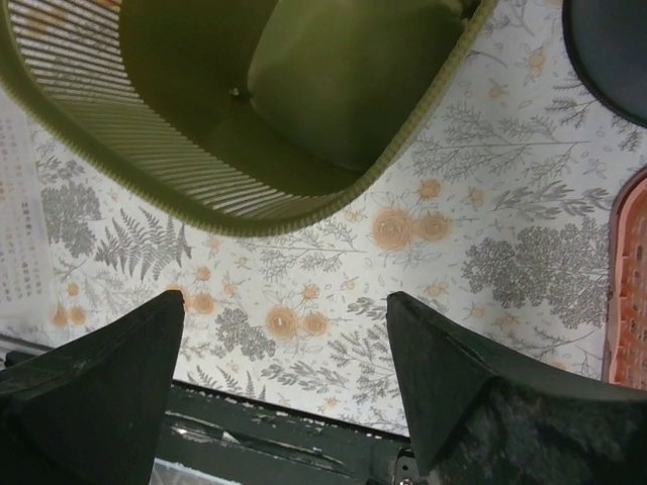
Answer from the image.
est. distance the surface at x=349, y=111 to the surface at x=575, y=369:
13 in
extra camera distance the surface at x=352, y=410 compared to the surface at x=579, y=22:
5 in
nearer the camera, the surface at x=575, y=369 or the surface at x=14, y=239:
the surface at x=575, y=369
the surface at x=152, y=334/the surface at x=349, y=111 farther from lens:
the surface at x=349, y=111
